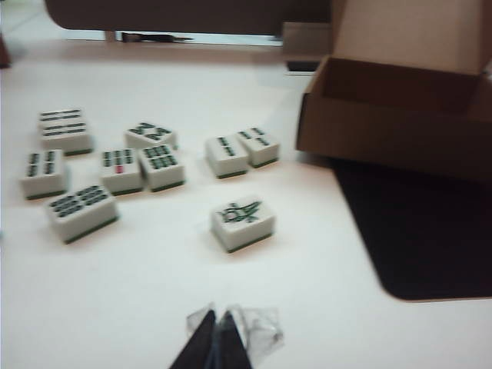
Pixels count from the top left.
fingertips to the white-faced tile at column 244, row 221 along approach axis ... 15.5 centimeters.
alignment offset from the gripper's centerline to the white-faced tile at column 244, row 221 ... 0.1 centimeters to the right, then 7.4 centimeters down.
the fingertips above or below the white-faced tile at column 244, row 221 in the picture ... Below.
